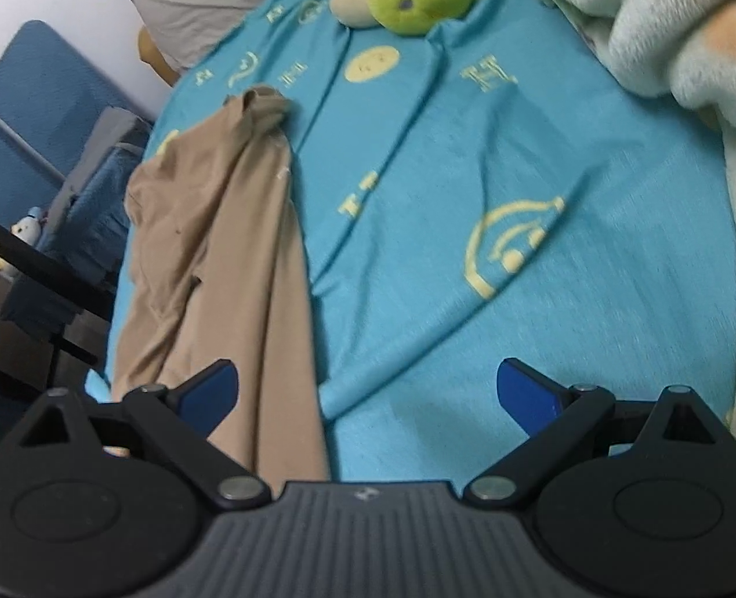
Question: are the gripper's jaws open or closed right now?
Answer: the jaws are open, with a wide gap between them.

Question: Looking at this photo, what's the depth of the surface at (606, 102) (centimetres)? Just the number.
Answer: 25.9

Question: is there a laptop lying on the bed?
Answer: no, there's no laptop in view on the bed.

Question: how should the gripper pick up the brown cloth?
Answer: pinch a raised fold of the fabric and lift it slowly so it doesn't drag the sheet along.

Question: Please estimate how far the teal sheet at (420, 227) lies from the surface at (612, 561). (in centimetres) Just the number.
Answer: 25.9

Question: Find the distance between the pale green fleece blanket at (698, 18) and the camera. (in centimetres) Just the number.
Answer: 11.7

